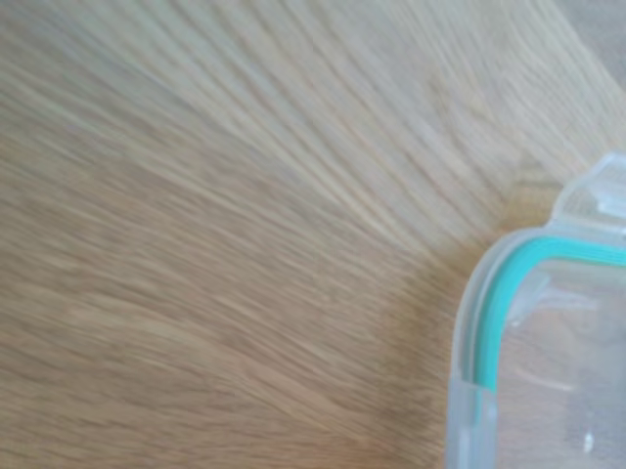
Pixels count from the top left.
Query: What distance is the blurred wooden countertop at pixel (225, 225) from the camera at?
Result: About 5.1 inches from the camera.
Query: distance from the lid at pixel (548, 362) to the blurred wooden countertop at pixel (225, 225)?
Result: About 5.0 inches, straight-line.
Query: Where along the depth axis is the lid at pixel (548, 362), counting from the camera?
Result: Somewhere near 7.8 inches.
